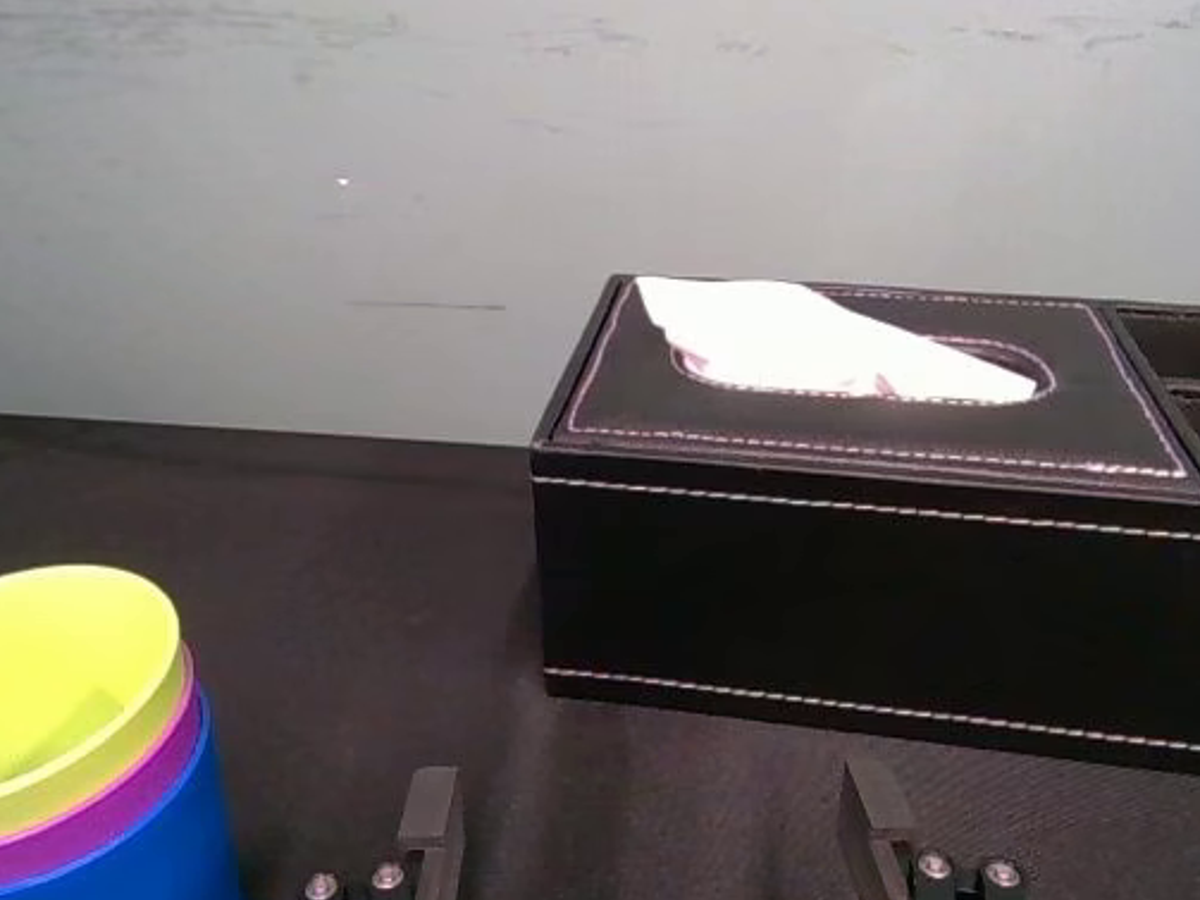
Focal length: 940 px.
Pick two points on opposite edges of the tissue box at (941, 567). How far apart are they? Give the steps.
True size ≈ 15.0 cm
Edge pixels: (931, 736), (959, 293)
Size in pixels = √((959 − 931)² + (736 − 293)²) = 444 px
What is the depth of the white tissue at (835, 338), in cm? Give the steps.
True size ≈ 2.7 cm
Edge pixels: (833, 391), (837, 305)
Size in pixels = √((837 − 833)² + (391 − 305)²) = 86 px
Distance = focal length × true size / size in pixels = 940 × 2.7 / 86 = 29.5 cm
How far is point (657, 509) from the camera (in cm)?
25.6
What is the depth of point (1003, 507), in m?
0.23
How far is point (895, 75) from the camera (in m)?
0.54
